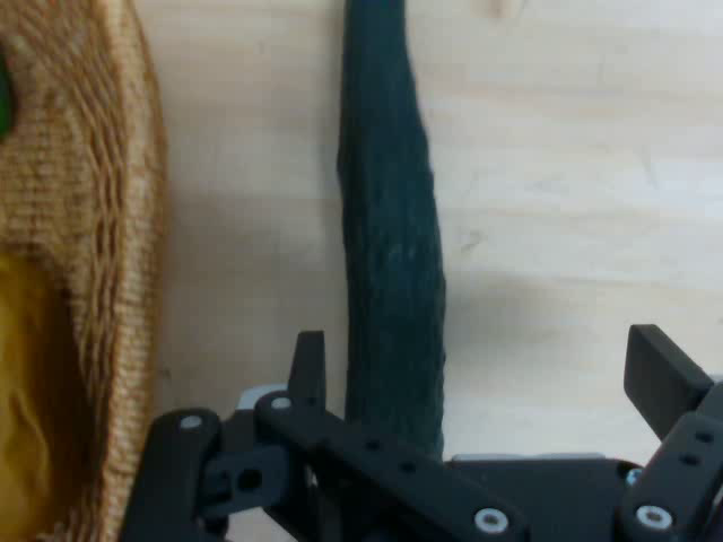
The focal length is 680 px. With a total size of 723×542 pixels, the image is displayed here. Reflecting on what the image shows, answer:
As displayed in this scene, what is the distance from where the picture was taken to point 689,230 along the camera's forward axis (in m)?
0.260

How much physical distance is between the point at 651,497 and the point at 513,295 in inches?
6.48

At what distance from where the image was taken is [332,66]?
267 millimetres

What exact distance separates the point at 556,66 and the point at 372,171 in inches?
3.51

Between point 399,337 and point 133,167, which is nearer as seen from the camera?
point 133,167

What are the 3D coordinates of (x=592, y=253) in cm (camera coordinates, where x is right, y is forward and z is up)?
(8.7, 26.0, 0.6)

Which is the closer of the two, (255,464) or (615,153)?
(255,464)

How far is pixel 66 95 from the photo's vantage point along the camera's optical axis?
0.855 ft

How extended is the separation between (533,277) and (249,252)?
0.357ft

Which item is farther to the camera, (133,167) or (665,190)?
(665,190)

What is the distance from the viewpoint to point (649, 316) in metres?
0.257

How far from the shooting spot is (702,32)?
0.268 m

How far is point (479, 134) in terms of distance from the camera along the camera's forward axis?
26.5 centimetres

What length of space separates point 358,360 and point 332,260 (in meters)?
0.046

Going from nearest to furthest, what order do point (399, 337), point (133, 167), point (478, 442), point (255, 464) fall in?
1. point (255, 464)
2. point (133, 167)
3. point (399, 337)
4. point (478, 442)

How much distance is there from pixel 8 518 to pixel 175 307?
0.088 metres

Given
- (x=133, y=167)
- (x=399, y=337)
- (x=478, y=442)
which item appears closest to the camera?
(x=133, y=167)

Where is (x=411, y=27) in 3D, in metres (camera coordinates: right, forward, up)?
(0.019, 0.268, 0.095)

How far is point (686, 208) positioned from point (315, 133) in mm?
144

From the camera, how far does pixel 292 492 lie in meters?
0.130

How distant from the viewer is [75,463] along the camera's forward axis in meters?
0.226

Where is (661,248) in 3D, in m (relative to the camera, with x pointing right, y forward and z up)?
(0.113, 0.260, 0.008)

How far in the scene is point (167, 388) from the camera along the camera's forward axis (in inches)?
10.15
